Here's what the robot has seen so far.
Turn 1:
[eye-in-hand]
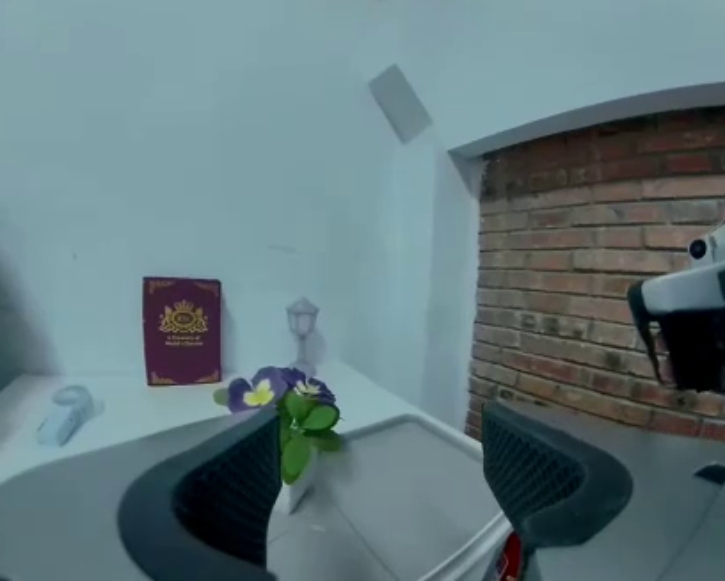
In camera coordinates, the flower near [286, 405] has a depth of 0.213 metres.
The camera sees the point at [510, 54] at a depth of 0.512 metres.
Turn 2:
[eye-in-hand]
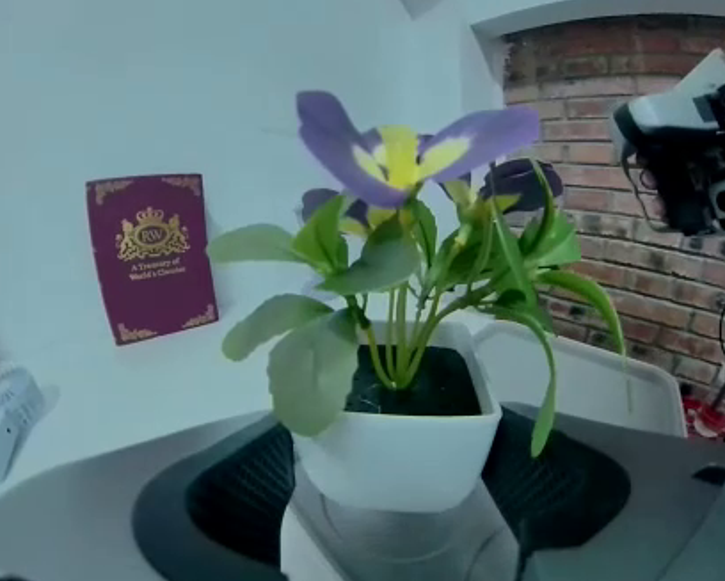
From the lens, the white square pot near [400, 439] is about 0.064 metres away.
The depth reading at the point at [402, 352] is 0.095 metres.
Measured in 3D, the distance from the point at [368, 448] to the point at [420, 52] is 0.810 metres.
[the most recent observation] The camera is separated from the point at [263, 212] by 0.454 metres.
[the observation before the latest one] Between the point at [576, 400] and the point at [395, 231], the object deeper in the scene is the point at [395, 231].
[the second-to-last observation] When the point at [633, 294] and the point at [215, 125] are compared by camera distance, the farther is the point at [215, 125].
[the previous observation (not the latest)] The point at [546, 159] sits 0.596 metres from the camera.
